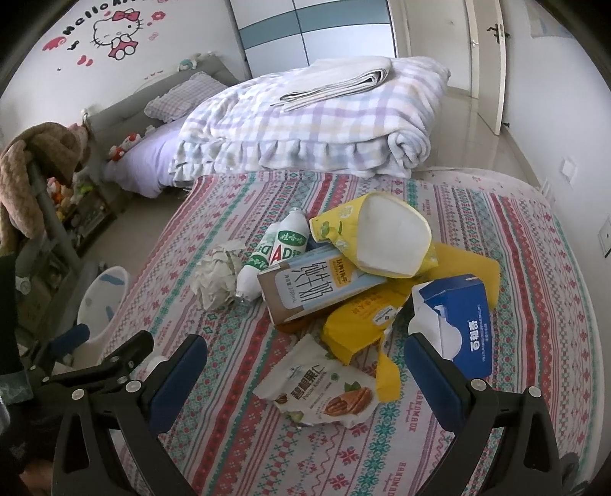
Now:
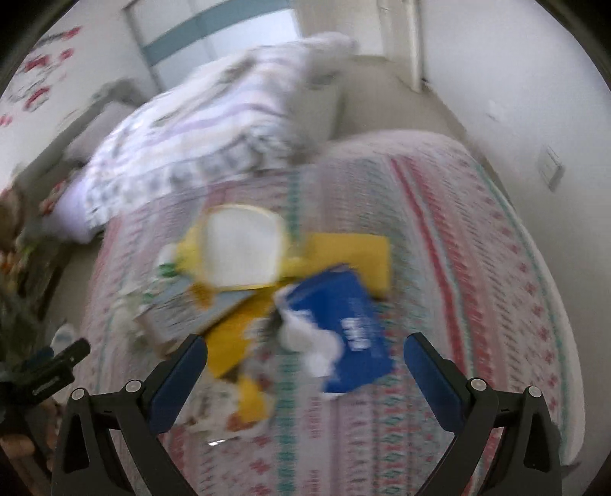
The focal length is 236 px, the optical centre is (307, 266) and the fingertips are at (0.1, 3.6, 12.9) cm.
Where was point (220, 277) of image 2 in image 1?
[370, 257]
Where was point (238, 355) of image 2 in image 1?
[371, 336]
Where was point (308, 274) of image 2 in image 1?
[433, 276]
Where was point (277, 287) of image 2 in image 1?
[411, 281]
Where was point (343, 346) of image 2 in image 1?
[465, 345]
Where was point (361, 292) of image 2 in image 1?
[486, 301]
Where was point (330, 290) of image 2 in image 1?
[463, 293]
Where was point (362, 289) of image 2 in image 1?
[487, 299]
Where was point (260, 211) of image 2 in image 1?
[411, 209]
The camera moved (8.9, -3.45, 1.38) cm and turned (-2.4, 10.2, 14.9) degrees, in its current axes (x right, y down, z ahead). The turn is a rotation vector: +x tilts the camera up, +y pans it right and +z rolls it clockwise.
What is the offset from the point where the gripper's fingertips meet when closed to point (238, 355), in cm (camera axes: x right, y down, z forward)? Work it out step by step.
Same point in image 1: (371, 336)
Lens distortion: too large to triangulate
Depth ≈ 18.2 cm
Right of the camera ≈ -5.8 cm
Down from the camera ≈ 7.4 cm
Offset = (right, down, depth) − fingertips = (-5.8, 7.4, 18.2) − (0.1, 3.6, 12.9) = (-5.9, 3.8, 5.3) cm
If I closed now, would that point be between the fingertips? no
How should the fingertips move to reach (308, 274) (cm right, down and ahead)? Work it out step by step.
Same point in image 1: (433, 276)
Lens distortion: too large to triangulate
Depth ≈ 21.6 cm
Right of the camera = (x − centre x) × depth ÷ focal length = (308 − 307) × 21.6 ÷ 236 = 0.1 cm
Down from the camera = (y − centre y) × depth ÷ focal length = (274 − 266) × 21.6 ÷ 236 = 0.7 cm
Offset = (right, down, depth) − fingertips = (0.1, 0.7, 21.6) − (0.1, 3.6, 12.9) = (0.0, -2.9, 8.7) cm
If I closed now, would that point be between the fingertips? no
